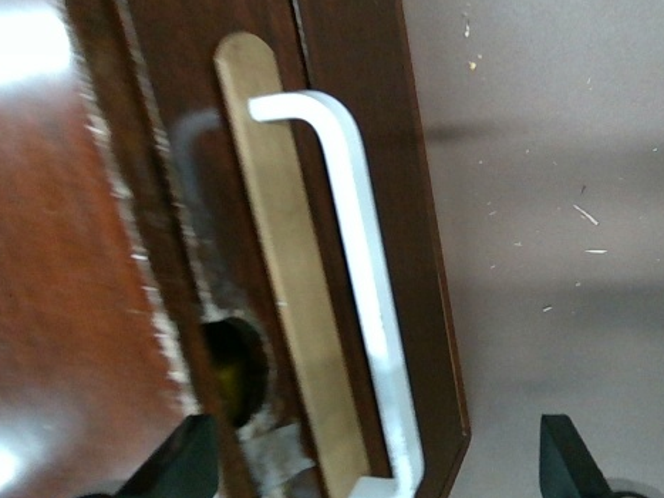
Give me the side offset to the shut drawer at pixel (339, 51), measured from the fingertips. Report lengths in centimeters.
left by 2.2 centimetres

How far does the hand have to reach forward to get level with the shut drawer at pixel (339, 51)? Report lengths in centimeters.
8.5 centimetres

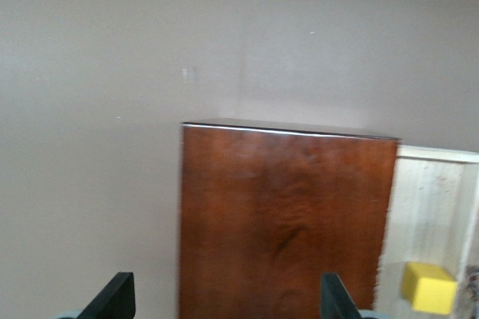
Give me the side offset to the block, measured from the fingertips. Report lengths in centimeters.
right by 25.7 centimetres

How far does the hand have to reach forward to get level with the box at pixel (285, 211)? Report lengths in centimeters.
22.4 centimetres

